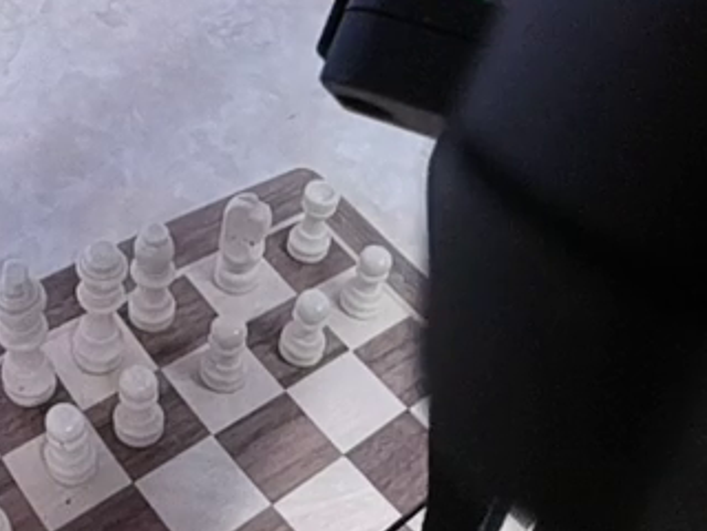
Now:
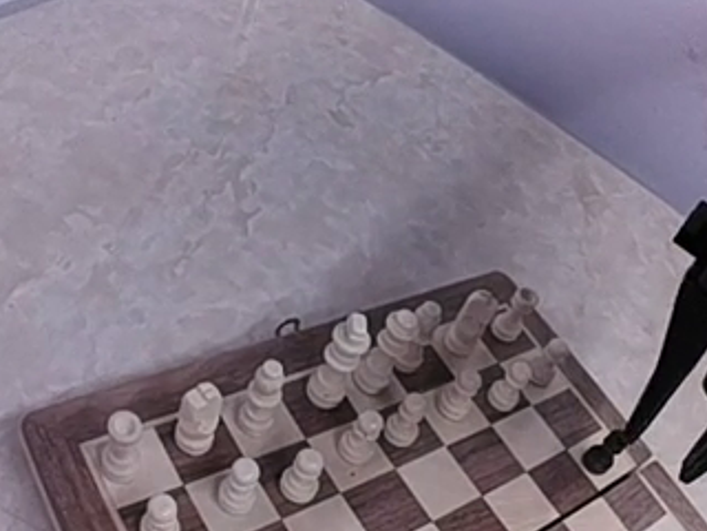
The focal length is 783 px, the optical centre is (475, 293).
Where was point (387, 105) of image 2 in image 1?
out of view
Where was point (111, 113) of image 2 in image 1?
out of view
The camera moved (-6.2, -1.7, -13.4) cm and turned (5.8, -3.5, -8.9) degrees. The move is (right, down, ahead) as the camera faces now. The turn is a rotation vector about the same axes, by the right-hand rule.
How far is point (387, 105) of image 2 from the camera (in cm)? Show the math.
Match in image 1: out of view, so can't triangulate
Depth ≈ 59.0 cm
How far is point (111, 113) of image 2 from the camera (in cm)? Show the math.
Match in image 1: out of view, so can't triangulate
Depth ≈ 45.7 cm
